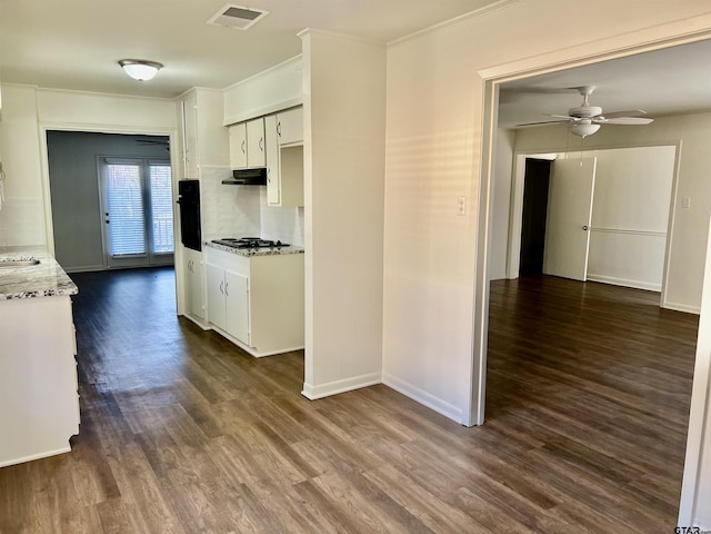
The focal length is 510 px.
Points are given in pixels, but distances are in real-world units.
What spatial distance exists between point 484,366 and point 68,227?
26.2ft

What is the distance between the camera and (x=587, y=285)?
7.86 m

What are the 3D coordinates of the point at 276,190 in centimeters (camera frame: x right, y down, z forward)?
(-68, -66, 436)

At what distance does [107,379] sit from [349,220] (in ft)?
7.18

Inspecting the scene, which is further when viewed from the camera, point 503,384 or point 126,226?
point 126,226

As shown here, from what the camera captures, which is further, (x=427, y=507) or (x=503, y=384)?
(x=503, y=384)

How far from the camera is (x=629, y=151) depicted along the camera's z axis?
24.7 feet

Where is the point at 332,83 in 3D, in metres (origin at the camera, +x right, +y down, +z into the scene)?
(-0.15, -1.18, 3.26)

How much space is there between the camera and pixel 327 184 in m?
3.31

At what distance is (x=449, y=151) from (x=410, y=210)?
1.66 ft

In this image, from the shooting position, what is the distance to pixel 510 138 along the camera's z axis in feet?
25.3

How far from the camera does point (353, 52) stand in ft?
10.9

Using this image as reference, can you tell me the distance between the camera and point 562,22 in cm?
238

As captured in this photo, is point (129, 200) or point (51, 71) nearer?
point (51, 71)

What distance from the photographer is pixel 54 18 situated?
2.95 meters

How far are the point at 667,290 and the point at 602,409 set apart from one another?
3743mm

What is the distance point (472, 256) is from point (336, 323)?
109cm

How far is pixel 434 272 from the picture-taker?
10.6 ft

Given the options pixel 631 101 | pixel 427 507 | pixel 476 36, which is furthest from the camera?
pixel 631 101

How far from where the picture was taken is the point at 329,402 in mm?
3406

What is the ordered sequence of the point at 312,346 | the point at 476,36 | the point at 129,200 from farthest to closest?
the point at 129,200
the point at 312,346
the point at 476,36

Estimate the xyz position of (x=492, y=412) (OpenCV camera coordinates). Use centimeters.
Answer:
(89, 94, 327)

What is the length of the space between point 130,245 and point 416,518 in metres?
8.37
